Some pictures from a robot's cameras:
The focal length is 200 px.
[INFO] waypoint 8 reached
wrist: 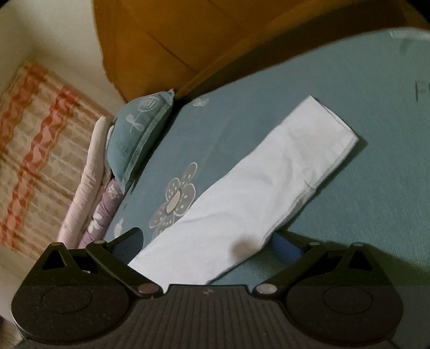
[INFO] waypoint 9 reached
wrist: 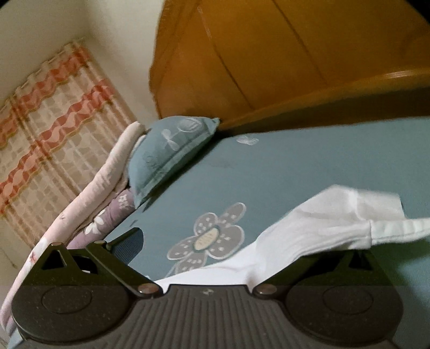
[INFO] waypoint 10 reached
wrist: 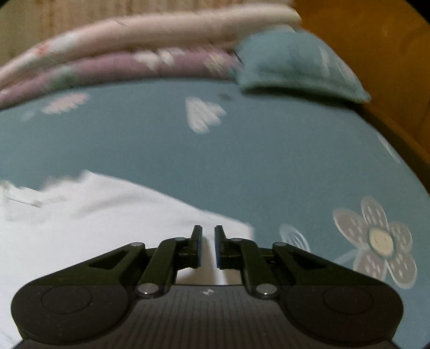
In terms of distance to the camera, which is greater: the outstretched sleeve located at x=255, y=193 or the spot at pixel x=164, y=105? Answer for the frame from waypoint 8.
the spot at pixel x=164, y=105
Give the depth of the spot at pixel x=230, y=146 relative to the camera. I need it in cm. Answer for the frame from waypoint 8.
around 27.5 centimeters
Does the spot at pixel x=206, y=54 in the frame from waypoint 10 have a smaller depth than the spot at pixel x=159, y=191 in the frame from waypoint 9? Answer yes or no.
yes
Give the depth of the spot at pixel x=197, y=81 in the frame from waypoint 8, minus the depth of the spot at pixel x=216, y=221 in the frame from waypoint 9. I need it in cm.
19.0 centimeters
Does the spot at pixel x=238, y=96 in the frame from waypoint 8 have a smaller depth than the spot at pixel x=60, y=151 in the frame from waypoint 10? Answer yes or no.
no
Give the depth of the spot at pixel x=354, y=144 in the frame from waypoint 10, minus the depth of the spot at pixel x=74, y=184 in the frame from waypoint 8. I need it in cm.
-169.2 centimeters
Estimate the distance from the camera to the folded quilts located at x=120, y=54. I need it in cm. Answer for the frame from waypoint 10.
around 48.7 centimeters
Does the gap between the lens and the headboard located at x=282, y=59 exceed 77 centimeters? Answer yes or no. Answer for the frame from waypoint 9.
no
